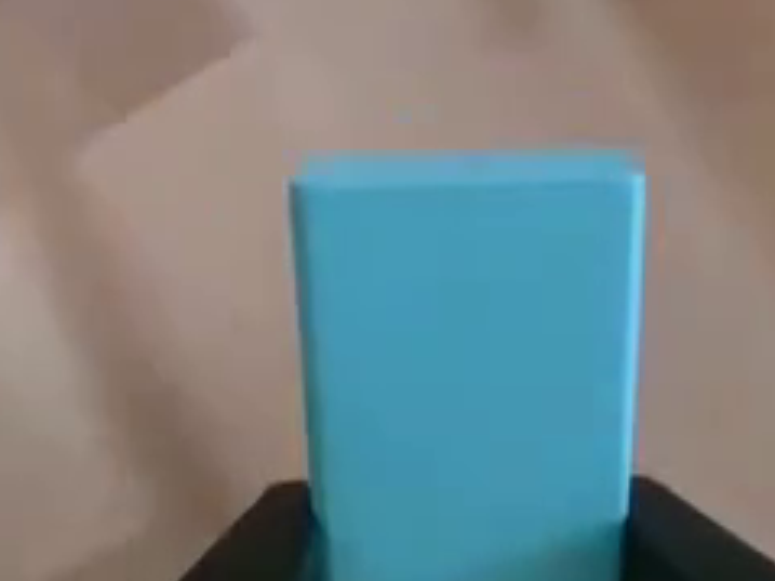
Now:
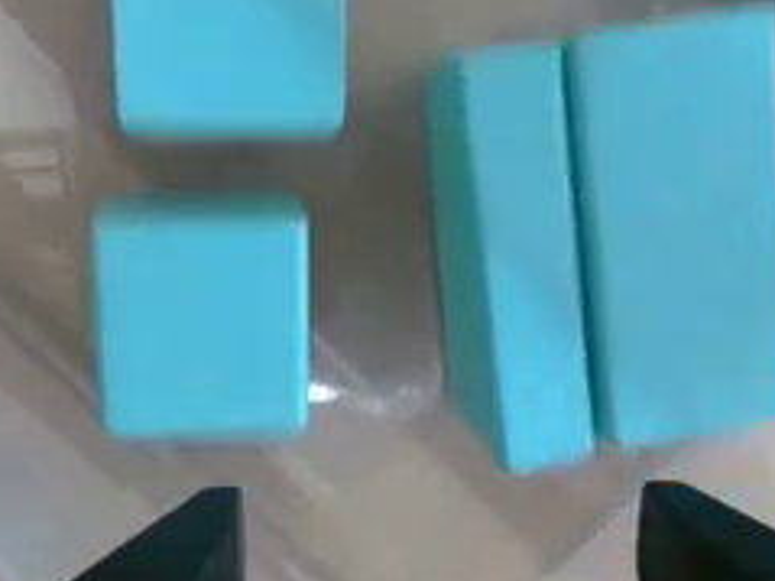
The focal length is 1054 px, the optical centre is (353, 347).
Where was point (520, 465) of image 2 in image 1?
out of view
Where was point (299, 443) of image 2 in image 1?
out of view
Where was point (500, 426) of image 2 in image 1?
out of view
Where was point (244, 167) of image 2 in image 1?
out of view
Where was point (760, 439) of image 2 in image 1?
out of view
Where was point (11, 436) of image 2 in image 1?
out of view
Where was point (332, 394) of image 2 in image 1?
out of view
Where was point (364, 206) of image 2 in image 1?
out of view
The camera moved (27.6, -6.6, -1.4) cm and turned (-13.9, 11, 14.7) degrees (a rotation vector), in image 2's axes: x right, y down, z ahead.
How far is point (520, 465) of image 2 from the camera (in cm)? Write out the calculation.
Match in image 1: out of view, so can't triangulate
Estimated depth ≈ 15.7 cm
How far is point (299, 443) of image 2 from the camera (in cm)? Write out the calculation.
Match in image 1: out of view, so can't triangulate
Estimated depth ≈ 19.7 cm
